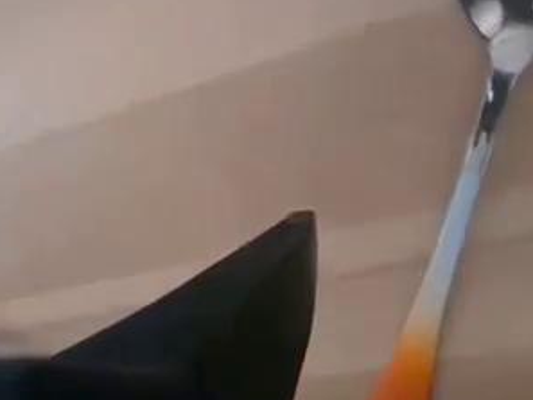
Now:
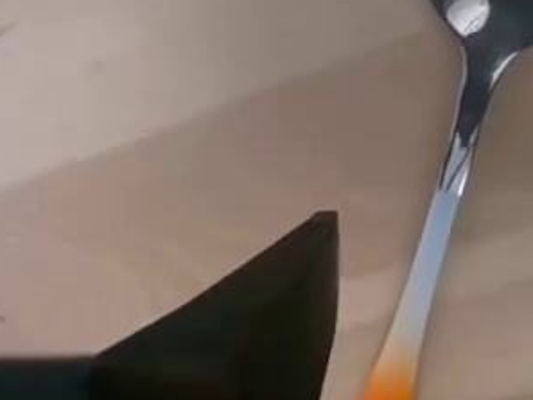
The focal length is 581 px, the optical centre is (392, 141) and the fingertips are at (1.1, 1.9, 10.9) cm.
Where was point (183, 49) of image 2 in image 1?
out of view
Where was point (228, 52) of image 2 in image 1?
[322, 2]
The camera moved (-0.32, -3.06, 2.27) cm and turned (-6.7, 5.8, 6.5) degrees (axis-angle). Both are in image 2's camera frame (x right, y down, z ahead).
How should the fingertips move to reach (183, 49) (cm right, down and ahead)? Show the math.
In image 1: out of view, so can't triangulate
Depth by eye: about 11.6 cm
Right of the camera = (x - centre x) * depth / focal length = (183 - 392) * 11.6 / 581 = -4.2 cm
Down from the camera = (y - centre y) * depth / focal length = (49 - 141) * 11.6 / 581 = -1.8 cm
From the fingertips = (right, down, depth) - fingertips = (-4.2, -1.8, 11.6) - (1.1, 1.9, 10.9) = (-5.3, -3.7, 0.7) cm
Between the fingers? no
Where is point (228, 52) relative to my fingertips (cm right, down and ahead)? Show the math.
In image 1: (322, 2)
Lens distortion: small
Corrected for the turn = (322, 2) rotated by (6.7, -5.8, -6.5) degrees = (238, -63)
Shift in y = -63 - 52 = -115 px
Pixels from centre = -63 - 141 = -204 px
Depth = (focal length * move down - pixels from centre * move ahead) / shift = (581 * (-3.06) - (-204) * 2.27) / (-115) = (-1777.86 - (-463.08)) / (-115) = -1314.78 / (-115) = 11.4 cm
Right of the camera = (x - centre x) * depth / focal length = (228 - 392) * 11.4 / 581 = -3.2 cm
Down from the camera = (y - centre y) * depth / focal length = (52 - 141) * 11.4 / 581 = -1.7 cm
From the fingertips = (right, down, depth) - fingertips = (-3.2, -1.7, 11.4) - (1.1, 1.9, 10.9) = (-4.3, -3.6, 0.5) cm
Between the fingers? no
